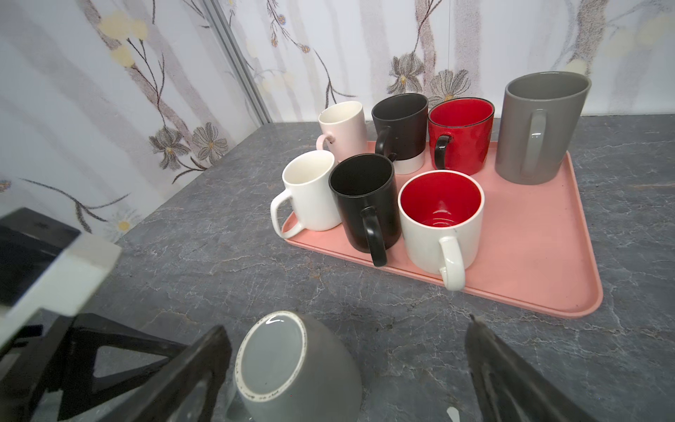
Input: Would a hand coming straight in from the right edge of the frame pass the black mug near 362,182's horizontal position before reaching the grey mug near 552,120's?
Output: no
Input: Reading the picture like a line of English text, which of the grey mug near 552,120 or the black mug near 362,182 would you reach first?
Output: the black mug
